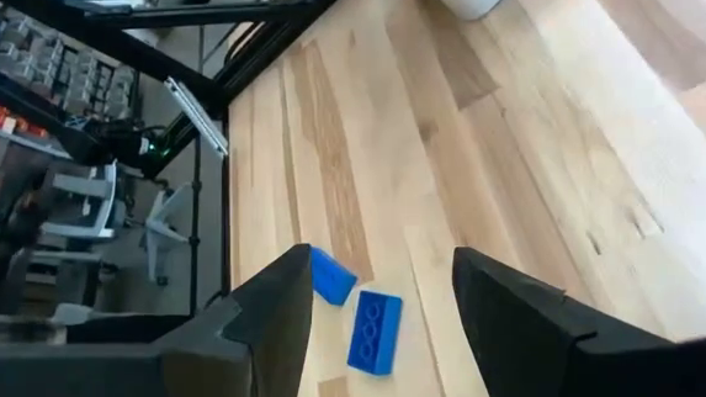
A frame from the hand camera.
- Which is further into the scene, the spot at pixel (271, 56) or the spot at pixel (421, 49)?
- the spot at pixel (271, 56)
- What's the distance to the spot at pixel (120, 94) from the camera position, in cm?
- about 349.6 cm
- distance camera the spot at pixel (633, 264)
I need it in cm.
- about 24.8 cm
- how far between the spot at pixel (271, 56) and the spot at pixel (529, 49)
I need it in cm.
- about 41.9 cm
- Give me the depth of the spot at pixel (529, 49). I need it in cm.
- about 33.9 cm
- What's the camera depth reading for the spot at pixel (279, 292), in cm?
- about 7.5 cm
